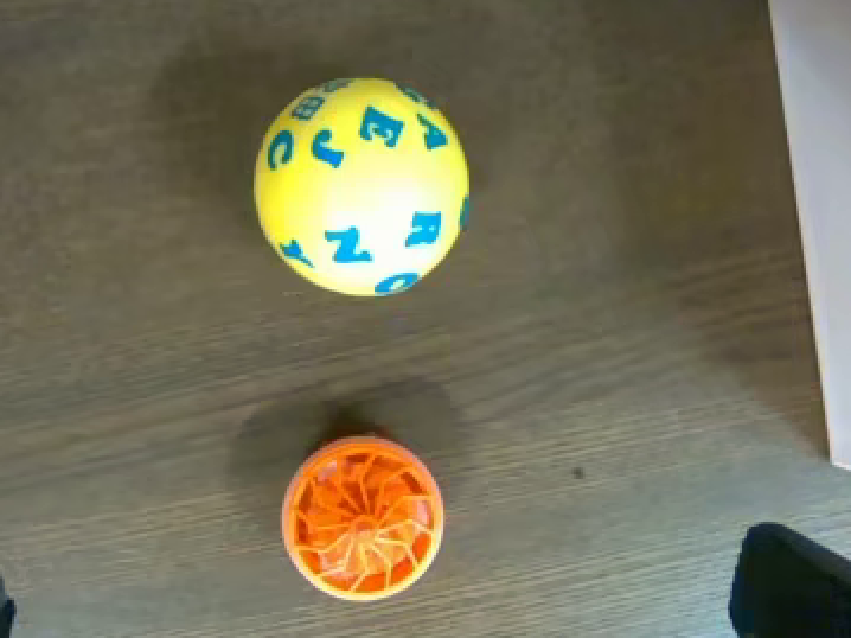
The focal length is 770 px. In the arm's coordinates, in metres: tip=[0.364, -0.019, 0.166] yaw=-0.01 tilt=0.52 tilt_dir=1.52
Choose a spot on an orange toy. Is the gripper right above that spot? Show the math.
Orange toy: at (361, 518)
Where the gripper would land: (363, 433)
Error right in the image ≈ 0.000 m
Error up in the image ≈ -0.025 m
Image right, in the arm's axes = (cos(yaw), sin(yaw)) = (cos(-0.01), sin(-0.01)) = (1.000, -0.010)
Image up, in the arm's axes = (-sin(yaw), cos(yaw)) = (0.010, 1.000)
Move = error right * image right + error up * image up = 0.000 * (1.000, -0.010) + (-0.025) * (0.010, 1.000) = (0.000, -0.025) m
Goal = tip + move = (0.364, -0.019) + (0.000, -0.025) = (0.364, -0.044) m
Length of the move = sqrt(0.000^2 + (-0.025)^2) = 0.025 m
Lined up (within 0.02 m)? 0.025 >= 0.02, so no
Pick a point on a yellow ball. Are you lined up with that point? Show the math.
Yellow ball: at (361, 174)
Where the gripper would land: (363, 433)
Error right in the image ≈ -0.002 m
Error up in the image ≈ 0.075 m
Image right, in the arm's axes = (cos(yaw), sin(yaw)) = (cos(-0.01), sin(-0.01)) = (1.000, -0.010)
Image up, in the arm's axes = (-sin(yaw), cos(yaw)) = (0.010, 1.000)
Move = error right * image right + error up * image up = -0.002 * (1.000, -0.010) + 0.075 * (0.010, 1.000) = (-0.001, 0.075) m
Goal = tip + move = (0.364, -0.019) + (-0.001, 0.075) = (0.363, 0.056) m
Length of the move = sqrt((-0.001)^2 + 0.075^2) = 0.075 m
Lined up (within 0.02 m)? 0.075 >= 0.02, so no
